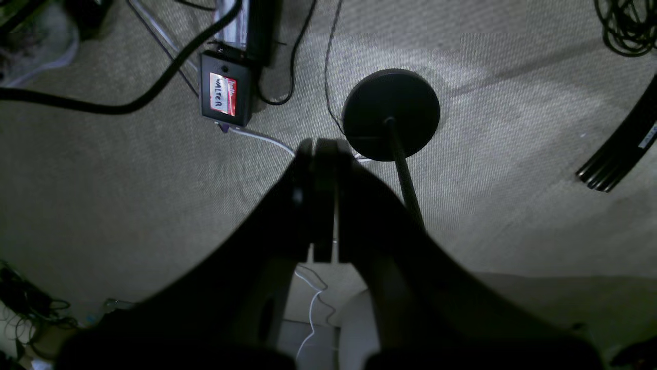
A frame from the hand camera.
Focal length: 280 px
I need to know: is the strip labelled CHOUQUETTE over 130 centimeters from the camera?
There isn't a strip labelled CHOUQUETTE in this view.

Can you see the labelled black box?
yep

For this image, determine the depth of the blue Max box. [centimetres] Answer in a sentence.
I don't see a blue Max box.

